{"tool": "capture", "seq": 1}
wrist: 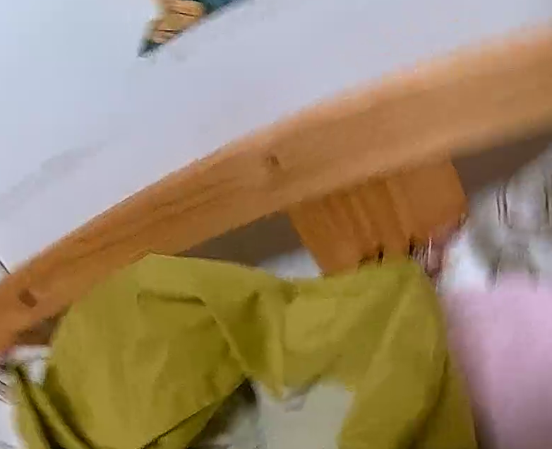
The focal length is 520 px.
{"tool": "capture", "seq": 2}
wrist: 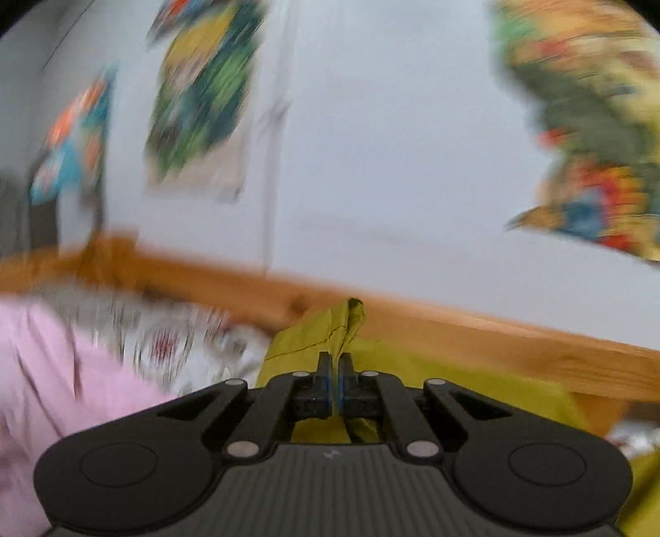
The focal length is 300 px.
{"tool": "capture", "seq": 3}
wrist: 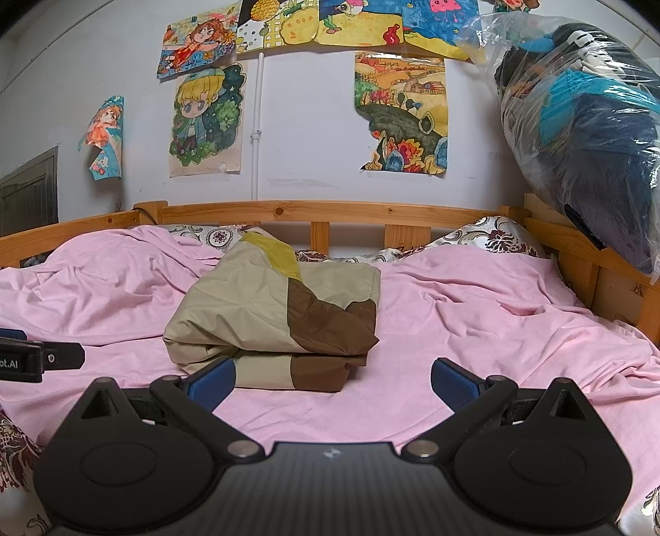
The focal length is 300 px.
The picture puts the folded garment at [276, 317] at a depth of 14.7 inches.
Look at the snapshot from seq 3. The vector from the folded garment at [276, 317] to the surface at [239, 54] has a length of 34.2 inches.
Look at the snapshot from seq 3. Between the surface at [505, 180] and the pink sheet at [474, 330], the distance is 22.0 inches.
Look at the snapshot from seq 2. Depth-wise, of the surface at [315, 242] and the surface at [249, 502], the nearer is the surface at [249, 502].
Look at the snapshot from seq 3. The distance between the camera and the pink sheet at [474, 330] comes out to 16.6 inches.
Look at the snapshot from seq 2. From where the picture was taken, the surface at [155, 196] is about 19.7 inches away.
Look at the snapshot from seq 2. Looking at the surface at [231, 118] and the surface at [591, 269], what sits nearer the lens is the surface at [591, 269].
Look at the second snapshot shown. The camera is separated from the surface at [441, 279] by 13.4 inches.
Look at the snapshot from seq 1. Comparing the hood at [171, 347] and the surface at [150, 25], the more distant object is the surface at [150, 25].
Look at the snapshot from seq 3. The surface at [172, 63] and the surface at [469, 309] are 45.9 inches apart.
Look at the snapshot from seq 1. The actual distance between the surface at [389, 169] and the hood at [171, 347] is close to 6.8 inches.
